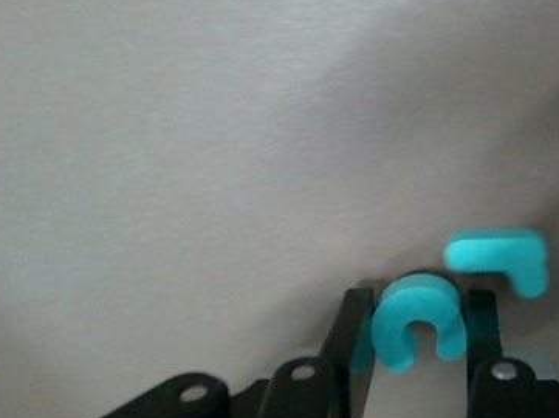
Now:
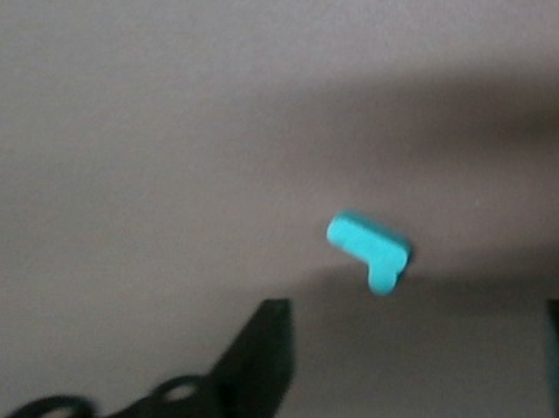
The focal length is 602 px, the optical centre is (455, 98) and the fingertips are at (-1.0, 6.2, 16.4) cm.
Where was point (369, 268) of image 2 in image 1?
[510, 276]
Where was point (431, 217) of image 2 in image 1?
[545, 190]
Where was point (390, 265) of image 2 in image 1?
[531, 261]
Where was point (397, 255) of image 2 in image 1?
[533, 248]
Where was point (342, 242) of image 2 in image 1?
[470, 263]
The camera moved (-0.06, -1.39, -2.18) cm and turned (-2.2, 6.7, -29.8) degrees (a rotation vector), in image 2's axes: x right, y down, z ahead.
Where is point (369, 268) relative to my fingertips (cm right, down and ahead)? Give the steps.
In image 1: (510, 276)
Lens distortion: small
Corrected for the turn = (510, 276) rotated by (2.2, -6.7, 29.8) degrees = (353, 239)
Disparity in y = 239 - 268 = -29 px
Pixels from centre = 239 - 98 = 141 px
Depth = (focal length * move down - pixels from centre * move ahead) / disparity = (602 * (-1.39) - 141 * (-2.18)) / (-29) = (-836.78 - (-307.38)) / (-29) = -529.4 / (-29) = 18.3 cm
Right of the camera = (x - centre x) * depth / focal length = (369 - 455) * 18.3 / 602 = -2.6 cm
Down from the camera = (y - centre y) * depth / focal length = (268 - 98) * 18.3 / 602 = 5.2 cm
From the fingertips = (right, down, depth) - fingertips = (-2.6, 5.2, 18.3) - (-1.0, 6.2, 16.4) = (-1.6, -1.0, 1.9) cm
Between the fingers? no
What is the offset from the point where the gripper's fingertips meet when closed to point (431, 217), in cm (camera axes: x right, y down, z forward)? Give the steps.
In image 1: (545, 190)
Lens distortion: small
Corrected for the turn = (545, 190) rotated by (2.2, -6.7, 29.8) degrees = (426, 181)
Disparity in y = 181 - 217 = -36 px
Pixels from centre = 181 - 98 = 83 px
Depth = (focal length * move down - pixels from centre * move ahead) / disparity = (602 * (-1.39) - 83 * (-2.18)) / (-36) = (-836.78 - (-180.94)) / (-36) = -655.84 / (-36) = 18.2 cm
Right of the camera = (x - centre x) * depth / focal length = (431 - 455) * 18.2 / 602 = -0.7 cm
Down from the camera = (y - centre y) * depth / focal length = (217 - 98) * 18.2 / 602 = 3.6 cm
From the fingertips = (right, down, depth) - fingertips = (-0.7, 3.6, 18.2) - (-1.0, 6.2, 16.4) = (0.3, -2.6, 1.8) cm
Between the fingers? no
